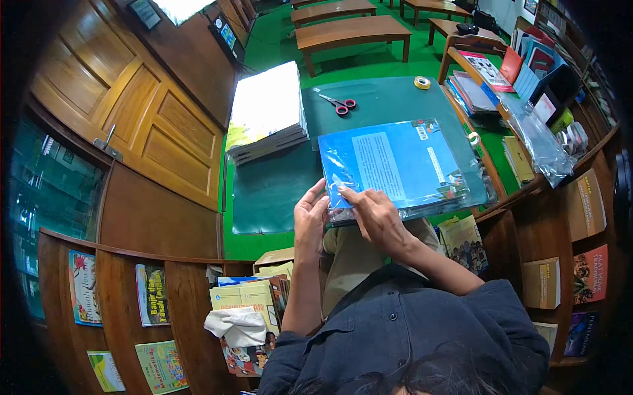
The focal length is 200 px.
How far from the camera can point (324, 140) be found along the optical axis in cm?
44.7

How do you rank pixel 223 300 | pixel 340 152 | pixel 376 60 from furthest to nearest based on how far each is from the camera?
1. pixel 376 60
2. pixel 223 300
3. pixel 340 152

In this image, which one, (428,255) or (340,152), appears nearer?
(428,255)

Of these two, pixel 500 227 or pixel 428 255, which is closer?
pixel 428 255

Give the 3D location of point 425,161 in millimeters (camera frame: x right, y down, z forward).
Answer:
(227, -84, 389)

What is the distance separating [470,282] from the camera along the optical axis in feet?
0.89

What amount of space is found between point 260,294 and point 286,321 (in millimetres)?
200

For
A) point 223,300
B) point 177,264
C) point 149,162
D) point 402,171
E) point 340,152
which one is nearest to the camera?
point 402,171

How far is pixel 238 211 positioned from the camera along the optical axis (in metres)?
0.46

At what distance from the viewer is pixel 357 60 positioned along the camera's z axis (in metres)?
1.36

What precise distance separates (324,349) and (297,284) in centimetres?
12.7

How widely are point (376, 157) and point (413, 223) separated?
0.26m

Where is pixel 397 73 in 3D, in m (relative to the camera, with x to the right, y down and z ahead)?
(0.669, -1.085, 1.394)

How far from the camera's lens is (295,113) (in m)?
0.43

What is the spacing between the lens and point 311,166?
0.46 meters

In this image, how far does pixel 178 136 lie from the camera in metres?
0.96

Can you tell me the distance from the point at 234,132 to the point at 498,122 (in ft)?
3.95

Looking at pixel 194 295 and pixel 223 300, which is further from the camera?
pixel 194 295

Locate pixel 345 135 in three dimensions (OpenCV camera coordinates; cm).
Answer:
(5.8, -14.6, 44.2)

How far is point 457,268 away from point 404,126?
0.33m

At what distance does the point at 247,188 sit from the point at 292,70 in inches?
14.37

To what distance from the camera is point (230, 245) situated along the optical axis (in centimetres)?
121.6

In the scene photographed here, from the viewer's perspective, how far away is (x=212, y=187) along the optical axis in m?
1.30
